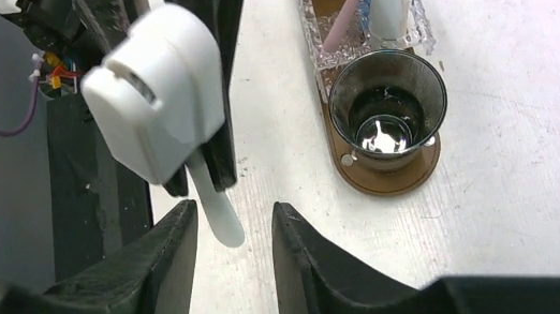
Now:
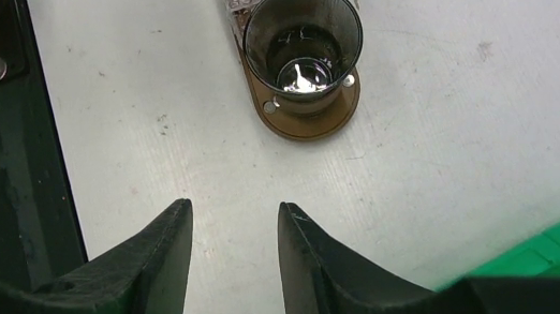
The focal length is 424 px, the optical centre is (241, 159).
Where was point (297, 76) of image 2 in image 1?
[377, 132]
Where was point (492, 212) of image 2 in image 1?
out of view
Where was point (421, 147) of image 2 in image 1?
[502, 213]
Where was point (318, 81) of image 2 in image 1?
[398, 138]
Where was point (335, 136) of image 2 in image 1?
[411, 194]
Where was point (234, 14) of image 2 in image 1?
[321, 72]
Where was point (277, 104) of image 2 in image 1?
[355, 158]
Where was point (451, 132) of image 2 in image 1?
[536, 201]
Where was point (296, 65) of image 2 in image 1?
[377, 122]
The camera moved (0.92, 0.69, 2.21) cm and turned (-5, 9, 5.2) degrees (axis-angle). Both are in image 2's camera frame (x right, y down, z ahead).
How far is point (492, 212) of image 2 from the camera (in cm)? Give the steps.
In image 1: out of view, so can't triangulate
Depth ≈ 37.9 cm
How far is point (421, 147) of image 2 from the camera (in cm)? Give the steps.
In image 1: (502, 213)
Lens distortion: small
Corrected for the turn = (502, 213) rotated by (5, -9, -5.2) degrees = (419, 154)
Disparity in y = 154 - 147 = 7 px, too small to triangulate
Depth ≈ 39.8 cm
